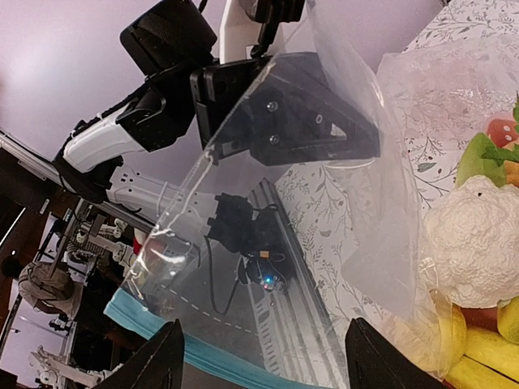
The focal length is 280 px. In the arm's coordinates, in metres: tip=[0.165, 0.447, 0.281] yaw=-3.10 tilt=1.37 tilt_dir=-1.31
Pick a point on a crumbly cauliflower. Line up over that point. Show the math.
Crumbly cauliflower: pixel (471, 230)
Going straight down, the gripper lands at: (420, 361)
Offset right in the picture ~ 0.084 m
Offset up in the picture ~ 0.061 m
Picture right, in the arm's axes = (cos(yaw), sin(yaw)) = (cos(-3.10), sin(-3.10)) = (-0.999, -0.042)
Picture up, in the arm's axes = (-sin(yaw), cos(yaw)) = (0.042, -0.999)
Move = offset right * picture right + offset up * picture up = 0.084 * (-0.999, -0.042) + 0.061 * (0.042, -0.999) = (-0.081, -0.064) m
Goal = tip + move = (0.165, 0.447) + (-0.081, -0.064) = (0.084, 0.383) m
Distance to move = sqrt((-0.081)**2 + (-0.064)**2) = 0.103 m
Already lined up (within 0.02 m)? 0.103 >= 0.02, so no
